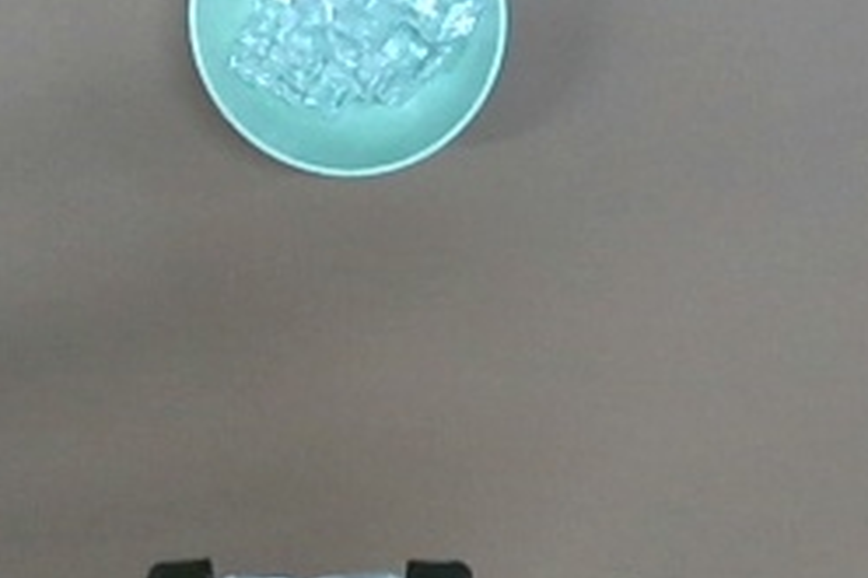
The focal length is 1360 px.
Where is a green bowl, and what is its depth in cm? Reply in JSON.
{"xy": [369, 138], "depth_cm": 60.5}
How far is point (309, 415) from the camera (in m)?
0.670
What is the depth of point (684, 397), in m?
0.655
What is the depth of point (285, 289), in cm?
65.6
